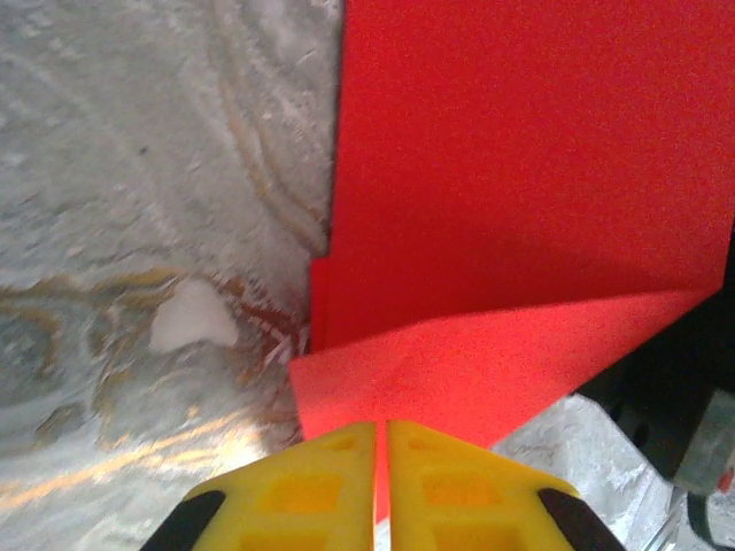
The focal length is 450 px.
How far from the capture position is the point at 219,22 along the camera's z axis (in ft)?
0.334

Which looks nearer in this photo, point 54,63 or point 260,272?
point 54,63

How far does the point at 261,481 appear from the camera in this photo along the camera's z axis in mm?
66

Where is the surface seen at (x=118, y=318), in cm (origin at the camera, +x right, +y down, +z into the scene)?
(-5.6, 0.9, 9.8)

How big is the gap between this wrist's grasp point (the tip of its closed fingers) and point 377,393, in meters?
0.019

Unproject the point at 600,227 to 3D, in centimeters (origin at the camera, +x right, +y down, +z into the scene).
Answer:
(5.8, -1.2, 11.4)

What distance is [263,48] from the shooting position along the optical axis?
11.0cm

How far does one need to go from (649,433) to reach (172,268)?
12.1 cm

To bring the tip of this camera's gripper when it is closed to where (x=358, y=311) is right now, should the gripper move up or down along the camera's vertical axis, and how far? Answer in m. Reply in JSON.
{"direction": "up", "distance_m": 0.025}

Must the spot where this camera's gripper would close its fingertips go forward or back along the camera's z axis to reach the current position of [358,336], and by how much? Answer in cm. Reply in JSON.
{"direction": "forward", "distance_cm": 3.8}

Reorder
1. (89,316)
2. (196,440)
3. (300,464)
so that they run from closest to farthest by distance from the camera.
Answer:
(300,464)
(89,316)
(196,440)

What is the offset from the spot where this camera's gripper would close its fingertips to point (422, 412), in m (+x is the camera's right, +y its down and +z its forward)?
(0.011, 0.000, 0.022)

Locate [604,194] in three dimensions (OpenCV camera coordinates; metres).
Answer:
(0.059, -0.021, 0.114)

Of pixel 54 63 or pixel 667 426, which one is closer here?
pixel 54 63

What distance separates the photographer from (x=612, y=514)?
38.2 centimetres

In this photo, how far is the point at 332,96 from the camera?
0.411ft

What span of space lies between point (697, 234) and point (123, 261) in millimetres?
135

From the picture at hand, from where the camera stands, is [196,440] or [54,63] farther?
[196,440]

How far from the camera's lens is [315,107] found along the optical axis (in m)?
0.122

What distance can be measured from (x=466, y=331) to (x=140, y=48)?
94 mm

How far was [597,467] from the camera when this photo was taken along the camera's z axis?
0.334 metres

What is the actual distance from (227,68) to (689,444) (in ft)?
0.436

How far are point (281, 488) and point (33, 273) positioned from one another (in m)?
0.064

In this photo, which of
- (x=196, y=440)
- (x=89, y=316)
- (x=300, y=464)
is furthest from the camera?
(x=196, y=440)

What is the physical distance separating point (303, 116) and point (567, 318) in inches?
3.38

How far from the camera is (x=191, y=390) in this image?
0.112 meters

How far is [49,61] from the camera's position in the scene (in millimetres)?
83
